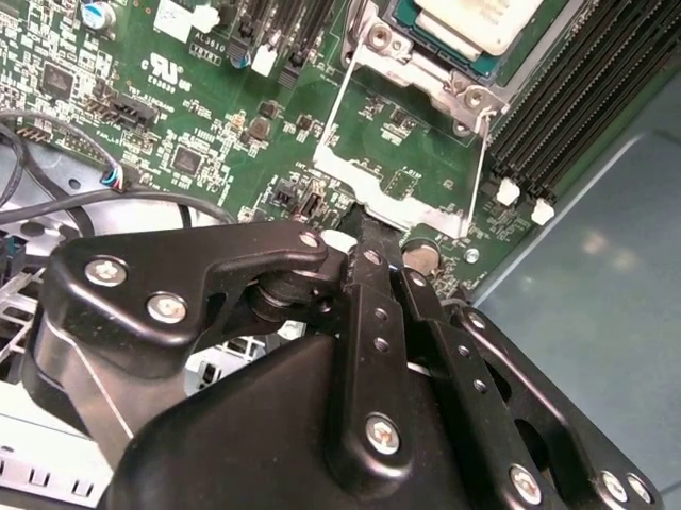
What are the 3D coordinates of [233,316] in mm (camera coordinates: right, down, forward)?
(-27, 16, 109)

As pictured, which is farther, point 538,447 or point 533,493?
point 538,447

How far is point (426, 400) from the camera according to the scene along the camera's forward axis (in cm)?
8.4

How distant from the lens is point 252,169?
0.639ft

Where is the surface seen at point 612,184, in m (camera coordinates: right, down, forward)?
(0.118, -0.030, 0.180)

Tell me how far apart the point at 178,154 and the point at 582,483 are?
18.4 cm

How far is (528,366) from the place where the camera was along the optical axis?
10.7 centimetres

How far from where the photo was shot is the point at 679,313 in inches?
7.41

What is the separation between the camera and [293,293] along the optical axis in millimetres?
113

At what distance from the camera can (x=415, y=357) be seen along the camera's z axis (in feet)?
0.330

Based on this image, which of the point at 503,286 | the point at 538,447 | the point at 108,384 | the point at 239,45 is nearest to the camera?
the point at 108,384

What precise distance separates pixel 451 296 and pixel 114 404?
0.198m

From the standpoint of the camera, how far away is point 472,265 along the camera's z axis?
0.735 ft

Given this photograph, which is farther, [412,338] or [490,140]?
[490,140]

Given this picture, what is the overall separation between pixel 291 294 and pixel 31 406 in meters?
0.133

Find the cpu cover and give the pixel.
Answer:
(343, 179)

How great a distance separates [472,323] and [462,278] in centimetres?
11.7

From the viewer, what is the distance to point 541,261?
200 millimetres
